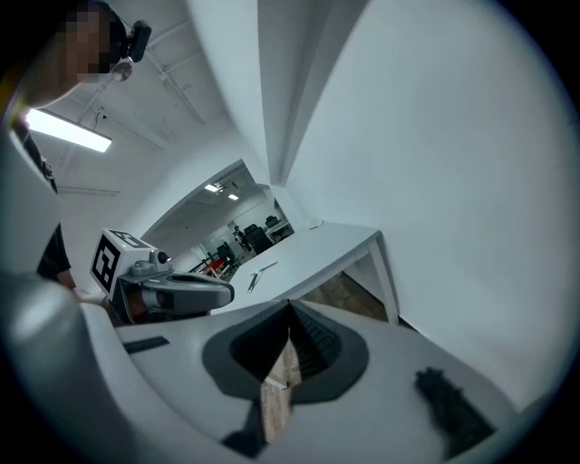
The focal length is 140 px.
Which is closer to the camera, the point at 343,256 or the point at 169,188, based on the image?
the point at 343,256

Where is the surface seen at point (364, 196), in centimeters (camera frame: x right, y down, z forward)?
(31.3, -15.6, 53.2)

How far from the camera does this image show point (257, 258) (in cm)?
135.3

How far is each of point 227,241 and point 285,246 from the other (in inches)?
191.94

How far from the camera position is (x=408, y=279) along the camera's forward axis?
498 mm

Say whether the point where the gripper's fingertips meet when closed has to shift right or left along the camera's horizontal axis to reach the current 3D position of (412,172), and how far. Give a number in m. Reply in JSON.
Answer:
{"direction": "right", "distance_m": 0.331}

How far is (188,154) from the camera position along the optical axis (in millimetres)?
1914

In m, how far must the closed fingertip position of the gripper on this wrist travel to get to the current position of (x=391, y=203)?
0.497

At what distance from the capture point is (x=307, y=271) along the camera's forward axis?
22.82 inches

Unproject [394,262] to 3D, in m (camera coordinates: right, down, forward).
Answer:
(0.494, 0.142, 0.555)

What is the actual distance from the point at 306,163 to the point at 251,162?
1619mm

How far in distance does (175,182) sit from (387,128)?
2.951 meters

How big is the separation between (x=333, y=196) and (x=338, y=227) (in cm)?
21.5

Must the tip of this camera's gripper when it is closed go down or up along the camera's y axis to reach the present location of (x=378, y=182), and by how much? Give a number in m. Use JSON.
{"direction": "up", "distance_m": 0.229}

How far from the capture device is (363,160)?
41.9 centimetres

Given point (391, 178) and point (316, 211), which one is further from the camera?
point (316, 211)

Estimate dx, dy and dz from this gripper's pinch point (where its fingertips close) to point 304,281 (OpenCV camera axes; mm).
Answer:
(57, 142, 420)

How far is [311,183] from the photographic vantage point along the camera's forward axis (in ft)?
3.304

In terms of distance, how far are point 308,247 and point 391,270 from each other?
19.28 inches

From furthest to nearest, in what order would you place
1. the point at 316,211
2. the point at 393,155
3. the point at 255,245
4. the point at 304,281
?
the point at 255,245
the point at 316,211
the point at 304,281
the point at 393,155

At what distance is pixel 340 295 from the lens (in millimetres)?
1315

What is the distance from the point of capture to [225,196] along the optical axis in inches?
193.99

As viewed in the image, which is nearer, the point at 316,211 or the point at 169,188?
the point at 316,211

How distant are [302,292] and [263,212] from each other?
17.388 ft

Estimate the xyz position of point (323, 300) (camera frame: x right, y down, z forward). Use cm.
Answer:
(34.8, 74.7, 139.2)

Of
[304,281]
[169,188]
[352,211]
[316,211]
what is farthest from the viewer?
[169,188]

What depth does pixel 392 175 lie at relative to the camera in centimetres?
34.4
